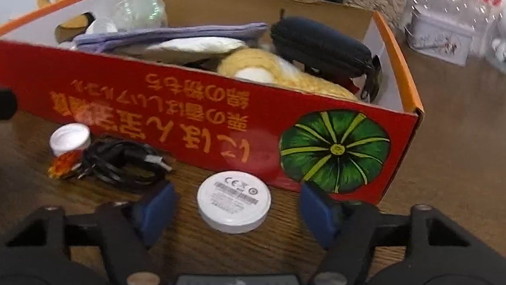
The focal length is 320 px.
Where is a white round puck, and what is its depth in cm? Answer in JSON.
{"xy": [233, 206], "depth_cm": 16.5}
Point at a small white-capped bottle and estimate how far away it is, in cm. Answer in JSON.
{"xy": [68, 142], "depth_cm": 19.6}
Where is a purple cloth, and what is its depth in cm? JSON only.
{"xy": [169, 37], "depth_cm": 21.3}
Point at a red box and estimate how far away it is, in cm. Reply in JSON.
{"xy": [194, 132], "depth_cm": 18.3}
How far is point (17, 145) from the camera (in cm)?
20.1
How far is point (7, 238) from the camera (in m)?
0.06
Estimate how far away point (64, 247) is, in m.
0.07
